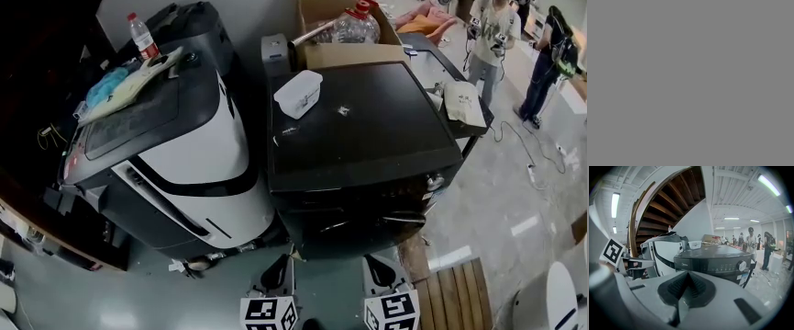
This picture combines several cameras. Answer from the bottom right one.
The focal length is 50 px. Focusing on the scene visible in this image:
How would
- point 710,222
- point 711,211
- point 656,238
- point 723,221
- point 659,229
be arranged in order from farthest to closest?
point 723,221, point 711,211, point 710,222, point 659,229, point 656,238

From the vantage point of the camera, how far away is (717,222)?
3.512m

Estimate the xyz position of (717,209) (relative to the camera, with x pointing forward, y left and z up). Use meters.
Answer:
(1.981, -1.519, 2.063)

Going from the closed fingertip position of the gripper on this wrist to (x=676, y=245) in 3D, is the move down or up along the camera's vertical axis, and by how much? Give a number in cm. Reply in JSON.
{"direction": "up", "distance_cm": 8.7}

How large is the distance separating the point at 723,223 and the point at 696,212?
3.661m

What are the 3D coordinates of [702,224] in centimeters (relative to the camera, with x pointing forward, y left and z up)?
(156.8, -46.3, 81.8)

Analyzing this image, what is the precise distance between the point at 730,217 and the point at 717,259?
13.024 ft

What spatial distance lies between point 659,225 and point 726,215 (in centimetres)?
392.9

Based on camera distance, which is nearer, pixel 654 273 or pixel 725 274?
pixel 725 274

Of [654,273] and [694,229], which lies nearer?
[654,273]

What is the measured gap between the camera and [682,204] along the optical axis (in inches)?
44.18

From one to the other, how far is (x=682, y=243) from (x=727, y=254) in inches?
40.03

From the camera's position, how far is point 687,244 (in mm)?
1387

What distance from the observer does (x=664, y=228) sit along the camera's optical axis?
1474mm

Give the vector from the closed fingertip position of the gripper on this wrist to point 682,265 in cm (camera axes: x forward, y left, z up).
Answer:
(23.3, 4.3, -7.3)

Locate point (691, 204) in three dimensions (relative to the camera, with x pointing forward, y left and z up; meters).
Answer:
(1.297, -0.080, 1.470)

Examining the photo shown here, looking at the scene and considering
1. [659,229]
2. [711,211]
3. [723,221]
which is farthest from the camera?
[723,221]

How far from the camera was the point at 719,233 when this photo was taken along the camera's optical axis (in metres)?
4.722

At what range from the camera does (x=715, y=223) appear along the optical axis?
365.7cm

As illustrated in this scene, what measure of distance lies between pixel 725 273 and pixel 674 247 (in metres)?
0.587

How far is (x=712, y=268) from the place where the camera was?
0.264 metres

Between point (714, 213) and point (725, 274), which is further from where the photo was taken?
point (714, 213)

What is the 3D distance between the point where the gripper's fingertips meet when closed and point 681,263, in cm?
24.4

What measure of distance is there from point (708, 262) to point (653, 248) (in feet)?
2.127

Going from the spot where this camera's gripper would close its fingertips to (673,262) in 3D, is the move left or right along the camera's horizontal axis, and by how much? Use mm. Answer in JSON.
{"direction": "left", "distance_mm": 188}

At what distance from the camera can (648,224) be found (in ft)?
3.134

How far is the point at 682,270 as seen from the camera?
1.110 ft
